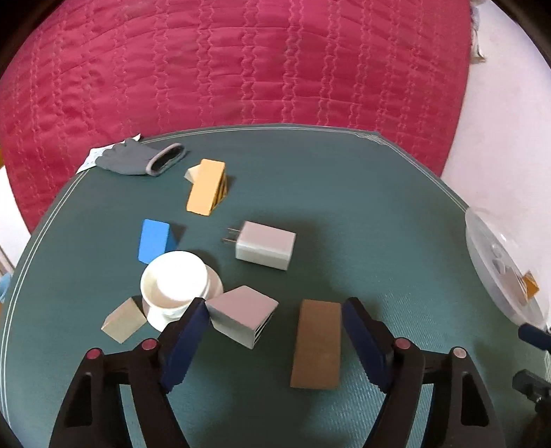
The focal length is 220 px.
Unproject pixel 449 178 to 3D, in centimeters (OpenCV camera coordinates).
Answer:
(80.3, -23.0, 75.2)

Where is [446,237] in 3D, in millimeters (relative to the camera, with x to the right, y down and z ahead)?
(231, 13, 225)

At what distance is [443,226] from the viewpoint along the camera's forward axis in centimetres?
24.3

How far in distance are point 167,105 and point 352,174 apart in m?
0.418

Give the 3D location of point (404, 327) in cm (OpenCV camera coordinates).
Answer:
(10.3, 8.0, 13.5)

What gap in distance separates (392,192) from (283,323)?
0.259 m

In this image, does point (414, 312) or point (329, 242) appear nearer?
point (414, 312)

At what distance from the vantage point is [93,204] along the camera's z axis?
22.7 centimetres

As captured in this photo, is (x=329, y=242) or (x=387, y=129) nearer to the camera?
(x=329, y=242)

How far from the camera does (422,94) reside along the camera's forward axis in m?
0.505

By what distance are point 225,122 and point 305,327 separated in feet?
1.566

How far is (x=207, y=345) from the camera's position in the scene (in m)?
0.120

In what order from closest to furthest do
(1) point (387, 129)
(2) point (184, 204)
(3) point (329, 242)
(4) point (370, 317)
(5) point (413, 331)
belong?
1. (4) point (370, 317)
2. (5) point (413, 331)
3. (3) point (329, 242)
4. (2) point (184, 204)
5. (1) point (387, 129)

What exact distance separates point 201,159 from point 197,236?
17.4 cm

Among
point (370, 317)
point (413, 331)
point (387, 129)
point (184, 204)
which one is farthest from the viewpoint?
point (387, 129)

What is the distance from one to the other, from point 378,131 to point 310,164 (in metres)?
0.382

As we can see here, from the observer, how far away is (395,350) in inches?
2.42

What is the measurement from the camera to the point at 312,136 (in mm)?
438

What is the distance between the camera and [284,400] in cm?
9.7

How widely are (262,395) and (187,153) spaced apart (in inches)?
14.05

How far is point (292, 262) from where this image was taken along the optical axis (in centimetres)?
18.0

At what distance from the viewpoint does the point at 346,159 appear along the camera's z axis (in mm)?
361

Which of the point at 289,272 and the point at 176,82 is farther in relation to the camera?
the point at 176,82
